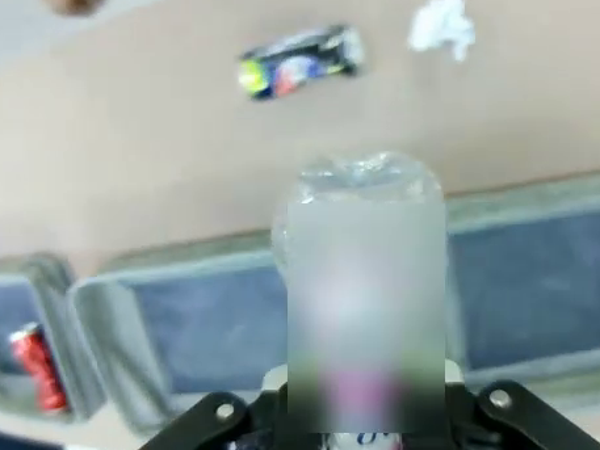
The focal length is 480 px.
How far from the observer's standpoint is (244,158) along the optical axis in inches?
19.78

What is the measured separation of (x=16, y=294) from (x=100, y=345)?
216 mm

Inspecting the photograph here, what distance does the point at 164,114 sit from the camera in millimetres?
512

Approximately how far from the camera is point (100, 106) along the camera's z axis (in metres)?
0.529

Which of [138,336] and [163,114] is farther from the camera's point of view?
[138,336]

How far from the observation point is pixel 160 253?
52.2 centimetres

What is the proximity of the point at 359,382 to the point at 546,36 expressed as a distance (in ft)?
1.418

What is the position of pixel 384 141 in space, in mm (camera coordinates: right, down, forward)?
(82, -82, 465)

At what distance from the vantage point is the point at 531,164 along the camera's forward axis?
0.436m

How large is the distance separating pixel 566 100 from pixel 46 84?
601 mm

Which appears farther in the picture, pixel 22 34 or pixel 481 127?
pixel 22 34

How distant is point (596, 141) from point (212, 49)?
407 millimetres

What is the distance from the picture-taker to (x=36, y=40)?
59.60 inches

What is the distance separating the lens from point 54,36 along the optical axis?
4.891 feet

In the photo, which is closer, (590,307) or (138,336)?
(590,307)

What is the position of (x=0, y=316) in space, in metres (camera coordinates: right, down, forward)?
(-0.472, 0.145, 0.650)

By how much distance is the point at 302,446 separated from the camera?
9.5cm

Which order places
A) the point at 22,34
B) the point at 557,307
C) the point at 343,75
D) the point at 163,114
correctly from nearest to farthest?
1. the point at 343,75
2. the point at 557,307
3. the point at 163,114
4. the point at 22,34

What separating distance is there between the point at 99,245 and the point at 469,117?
17.93 inches

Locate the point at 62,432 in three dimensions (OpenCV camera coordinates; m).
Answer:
(-0.397, 0.341, 0.683)

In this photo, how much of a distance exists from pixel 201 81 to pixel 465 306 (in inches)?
14.35

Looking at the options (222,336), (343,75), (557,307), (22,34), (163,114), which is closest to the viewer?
(343,75)

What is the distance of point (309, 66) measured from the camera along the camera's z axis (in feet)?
1.376
